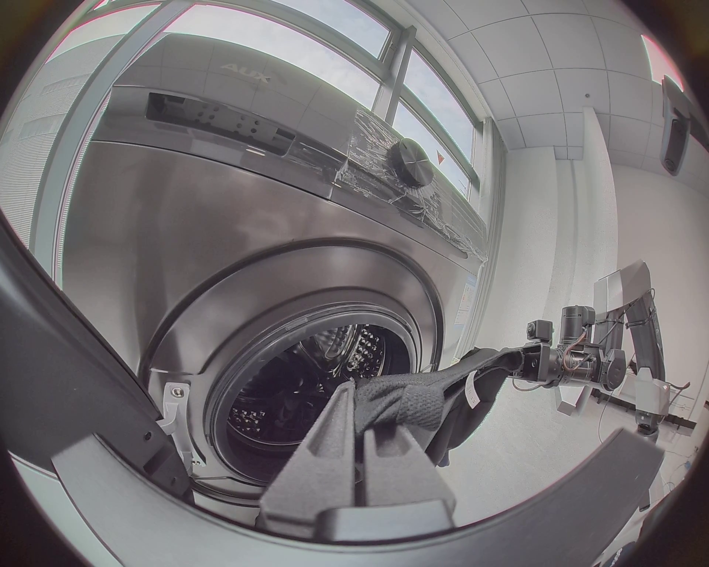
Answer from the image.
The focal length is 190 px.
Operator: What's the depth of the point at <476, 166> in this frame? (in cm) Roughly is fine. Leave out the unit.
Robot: 173
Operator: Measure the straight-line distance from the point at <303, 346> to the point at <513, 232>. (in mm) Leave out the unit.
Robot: 2583
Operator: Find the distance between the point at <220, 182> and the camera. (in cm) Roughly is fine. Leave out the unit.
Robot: 11
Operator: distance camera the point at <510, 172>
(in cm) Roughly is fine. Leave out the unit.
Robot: 186
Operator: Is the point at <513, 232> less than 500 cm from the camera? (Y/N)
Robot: Y
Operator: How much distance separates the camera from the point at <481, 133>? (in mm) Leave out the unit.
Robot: 1664
